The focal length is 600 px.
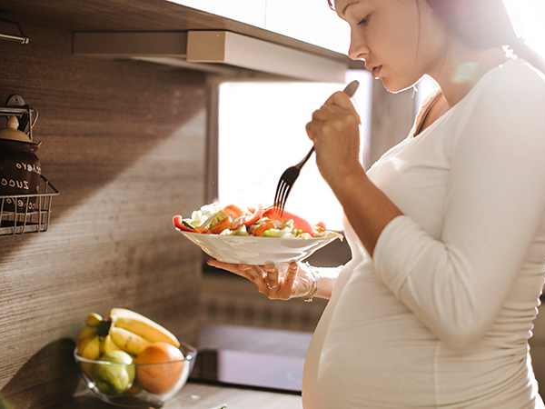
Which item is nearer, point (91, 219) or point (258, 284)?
point (258, 284)

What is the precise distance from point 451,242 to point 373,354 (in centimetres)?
20

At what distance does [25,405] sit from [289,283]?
0.55m

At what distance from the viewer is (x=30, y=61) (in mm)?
1049

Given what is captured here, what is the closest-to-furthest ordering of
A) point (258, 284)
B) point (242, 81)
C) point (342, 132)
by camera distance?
point (342, 132), point (258, 284), point (242, 81)

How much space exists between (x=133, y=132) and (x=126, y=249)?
0.26 meters

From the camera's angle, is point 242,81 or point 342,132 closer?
point 342,132

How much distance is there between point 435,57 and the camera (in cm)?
74

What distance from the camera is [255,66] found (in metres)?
1.02

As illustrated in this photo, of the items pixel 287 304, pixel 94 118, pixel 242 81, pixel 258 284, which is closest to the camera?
pixel 258 284

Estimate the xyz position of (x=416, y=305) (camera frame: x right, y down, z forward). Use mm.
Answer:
(150, 106, 614)

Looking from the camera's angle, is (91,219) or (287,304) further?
(287,304)

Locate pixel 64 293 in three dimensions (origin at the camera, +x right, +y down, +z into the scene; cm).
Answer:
(-41, 17, 118)

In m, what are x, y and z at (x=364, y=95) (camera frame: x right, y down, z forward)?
(0.34, -0.40, 2.16)

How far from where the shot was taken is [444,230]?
1.99 ft

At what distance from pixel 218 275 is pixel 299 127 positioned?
2.50 ft

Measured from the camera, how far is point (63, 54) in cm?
111

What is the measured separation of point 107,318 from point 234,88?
138cm

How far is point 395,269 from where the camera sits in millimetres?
613

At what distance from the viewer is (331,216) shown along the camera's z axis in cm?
218

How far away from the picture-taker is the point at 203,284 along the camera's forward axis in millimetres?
2651

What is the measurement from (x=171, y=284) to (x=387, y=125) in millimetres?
921

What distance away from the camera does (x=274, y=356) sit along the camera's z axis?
5.06 feet
